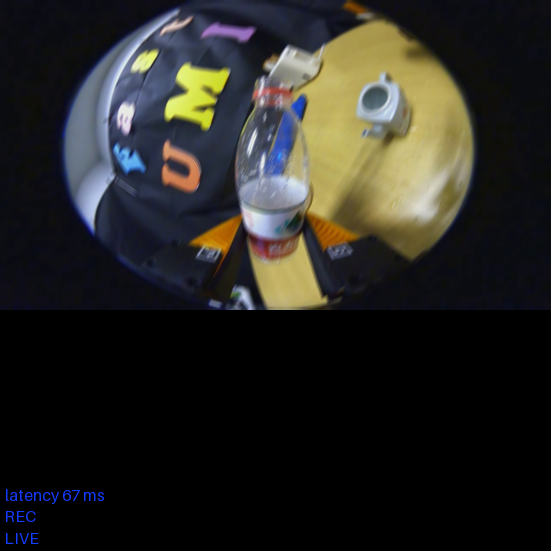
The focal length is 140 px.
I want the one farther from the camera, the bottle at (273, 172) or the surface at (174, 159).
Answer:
the surface at (174, 159)
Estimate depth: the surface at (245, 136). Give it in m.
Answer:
0.096 metres
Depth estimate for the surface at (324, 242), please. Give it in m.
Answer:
0.081 metres
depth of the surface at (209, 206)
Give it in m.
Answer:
0.737 metres
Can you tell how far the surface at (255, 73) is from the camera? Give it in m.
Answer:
0.549 metres
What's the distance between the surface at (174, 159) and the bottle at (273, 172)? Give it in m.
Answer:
0.763 metres
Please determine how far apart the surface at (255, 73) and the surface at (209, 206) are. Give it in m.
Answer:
0.889 metres
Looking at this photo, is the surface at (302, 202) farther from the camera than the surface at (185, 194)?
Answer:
no
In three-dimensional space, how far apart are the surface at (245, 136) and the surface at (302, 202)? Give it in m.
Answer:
0.071 metres
